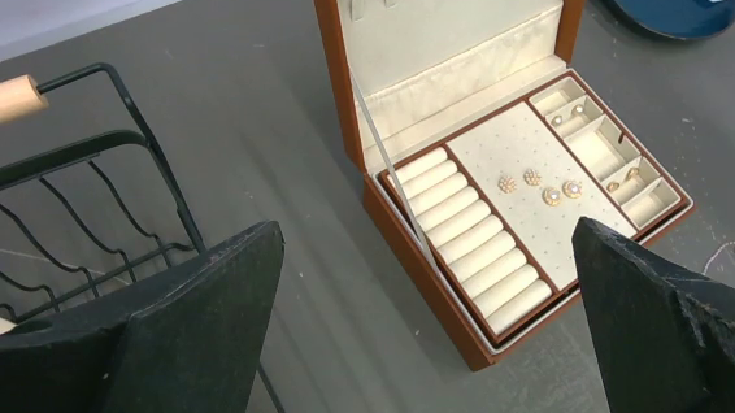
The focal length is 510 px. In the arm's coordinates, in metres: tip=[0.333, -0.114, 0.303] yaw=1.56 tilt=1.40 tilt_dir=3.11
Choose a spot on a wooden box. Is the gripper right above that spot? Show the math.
Wooden box: at (448, 11)
Where the gripper would land: (388, 375)
Error right in the picture ≈ 0.031 m
Error up in the picture ≈ 0.231 m
Picture right, in the arm's axes = (cos(yaw), sin(yaw)) = (cos(1.56), sin(1.56)) = (0.011, 1.000)
Picture up, in the arm's axes = (-sin(yaw), cos(yaw)) = (-1.000, 0.011)
Move = error right × picture right + error up × picture up = 0.031 × (0.011, 1.000) + 0.231 × (-1.000, 0.011) = (-0.231, 0.034) m
Goal = tip + move = (0.333, -0.114) + (-0.231, 0.034) = (0.102, -0.080) m
Length of the move = √((-0.231)² + 0.034²) = 0.233 m
Lined up (within 0.02 m)? 0.233 ≥ 0.02, so no
